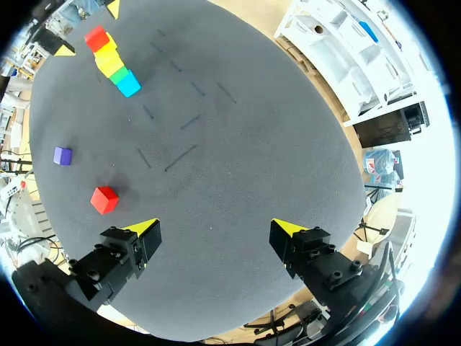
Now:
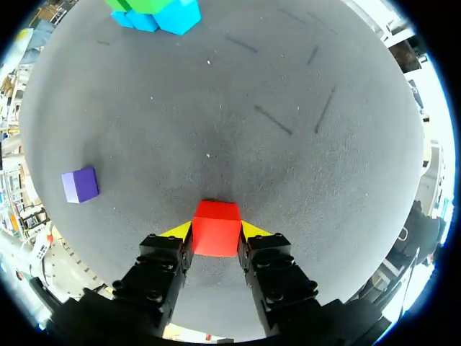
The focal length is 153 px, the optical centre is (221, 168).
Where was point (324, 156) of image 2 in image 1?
[166, 186]
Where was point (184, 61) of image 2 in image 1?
[121, 115]
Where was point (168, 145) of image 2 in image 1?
[102, 155]
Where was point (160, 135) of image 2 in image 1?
[101, 149]
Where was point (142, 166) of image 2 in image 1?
[91, 159]
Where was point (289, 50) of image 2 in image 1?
[172, 118]
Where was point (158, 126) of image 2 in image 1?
[101, 144]
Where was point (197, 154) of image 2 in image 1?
[110, 163]
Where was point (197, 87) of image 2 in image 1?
[120, 132]
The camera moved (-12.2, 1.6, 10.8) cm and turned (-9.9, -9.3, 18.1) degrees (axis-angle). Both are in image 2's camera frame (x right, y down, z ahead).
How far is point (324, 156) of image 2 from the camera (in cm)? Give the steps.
Match in image 1: (166, 186)
Lens distortion: too large to triangulate
Depth ≈ 10.5 cm
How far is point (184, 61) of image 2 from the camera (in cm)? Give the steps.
Match in image 1: (121, 115)
Lens distortion: too large to triangulate
Depth ≈ 9.9 cm
